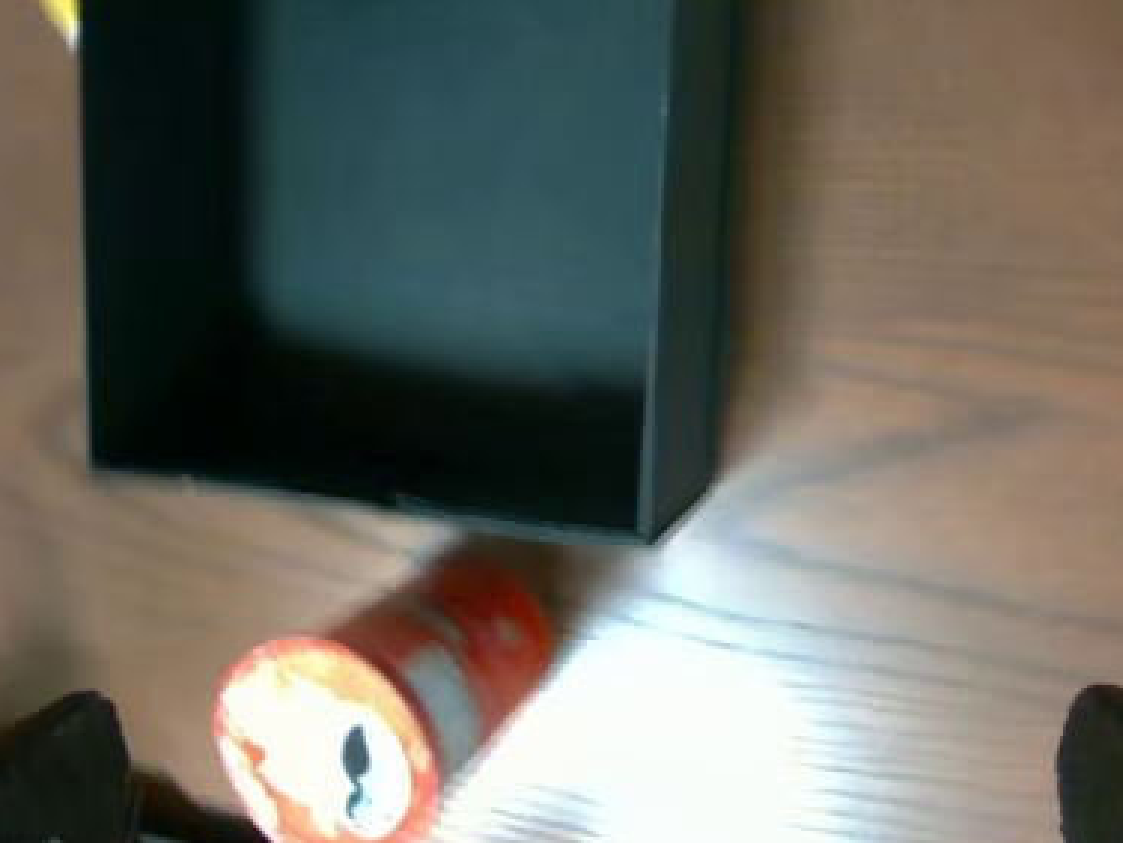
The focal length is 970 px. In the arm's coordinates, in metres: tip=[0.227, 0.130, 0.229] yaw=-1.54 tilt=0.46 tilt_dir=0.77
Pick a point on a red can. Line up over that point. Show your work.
Red can: pixel (379, 713)
Spot straight below the gripper: (811, 451)
Error right in the image ~ -0.108 m
Error up in the image ~ -0.068 m
Image right, in the arm's axes = (cos(yaw), sin(yaw)) = (cos(-1.54), sin(-1.54)) = (0.031, -1.000)
Image up, in the arm's axes = (-sin(yaw), cos(yaw)) = (1.000, 0.031)
Move = error right * image right + error up * image up = -0.108 * (0.031, -1.000) + (-0.068) * (1.000, 0.031) = (-0.071, 0.106) m
Target = tip + move = (0.227, 0.130) + (-0.071, 0.106) = (0.156, 0.236) m
Length of the move = sqrt((-0.071)**2 + 0.106**2) = 0.128 m
Lined up before moving (within 0.02 m)? 0.128 >= 0.02, so no
